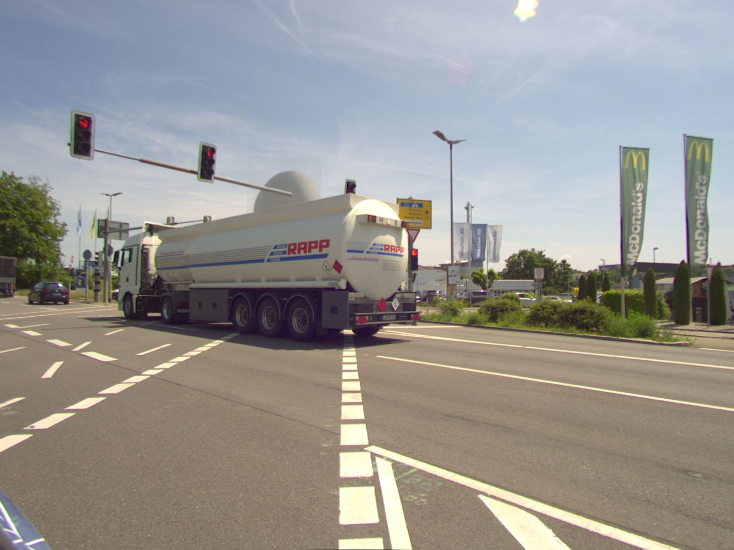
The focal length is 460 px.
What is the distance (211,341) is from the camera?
1267 cm

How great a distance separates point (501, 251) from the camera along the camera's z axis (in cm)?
4527

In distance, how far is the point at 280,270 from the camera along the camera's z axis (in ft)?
38.4

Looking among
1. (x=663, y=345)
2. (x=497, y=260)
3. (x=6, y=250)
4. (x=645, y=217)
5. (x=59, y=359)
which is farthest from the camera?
(x=6, y=250)

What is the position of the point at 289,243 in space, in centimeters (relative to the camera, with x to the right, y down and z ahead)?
(-196, -78, 1152)

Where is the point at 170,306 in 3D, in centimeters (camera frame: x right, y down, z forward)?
(-694, 107, 1609)

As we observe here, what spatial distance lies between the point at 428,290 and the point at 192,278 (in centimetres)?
865

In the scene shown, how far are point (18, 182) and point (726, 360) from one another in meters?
89.5

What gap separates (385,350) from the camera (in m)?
10.8

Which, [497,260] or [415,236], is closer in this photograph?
[415,236]

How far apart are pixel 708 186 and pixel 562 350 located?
17.1 metres

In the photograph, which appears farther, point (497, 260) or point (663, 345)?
point (497, 260)

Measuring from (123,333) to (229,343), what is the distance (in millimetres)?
5167

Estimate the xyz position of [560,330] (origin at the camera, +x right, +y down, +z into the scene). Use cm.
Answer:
(634, 178, 1510)

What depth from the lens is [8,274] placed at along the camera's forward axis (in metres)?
44.2

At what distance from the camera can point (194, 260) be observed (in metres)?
15.2

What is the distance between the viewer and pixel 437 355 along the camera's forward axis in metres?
10.2

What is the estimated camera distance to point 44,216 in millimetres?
69520

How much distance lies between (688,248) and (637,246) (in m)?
2.43

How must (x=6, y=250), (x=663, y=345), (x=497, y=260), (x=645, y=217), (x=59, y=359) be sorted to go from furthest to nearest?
1. (x=6, y=250)
2. (x=497, y=260)
3. (x=645, y=217)
4. (x=663, y=345)
5. (x=59, y=359)

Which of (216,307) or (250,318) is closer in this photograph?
(250,318)

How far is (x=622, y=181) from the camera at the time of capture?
80.8ft

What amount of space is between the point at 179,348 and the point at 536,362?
8172 millimetres
